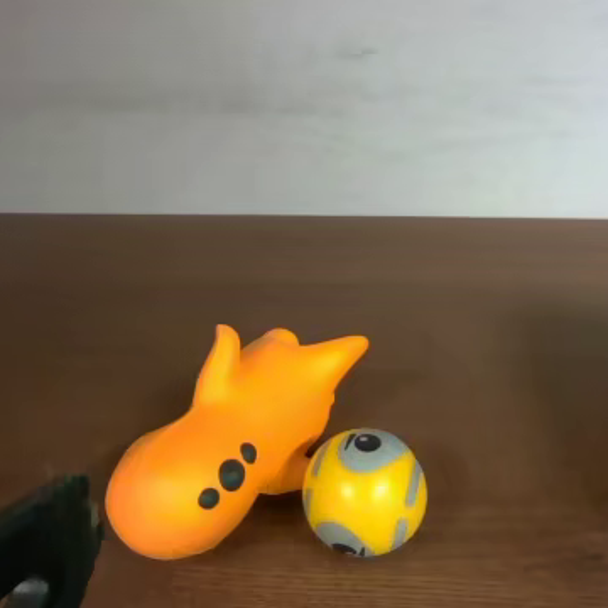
Operator: Interpolating halfway from the yellow ball toward the orange toy, is the new point to the right or left of where you started?
A: left
B: right
Robot: A: left
Operator: For a person standing opposite the camera and facing it, which side of the orange toy is the yellow ball on from their point of view, left or right?
A: left
B: right
Robot: A: left
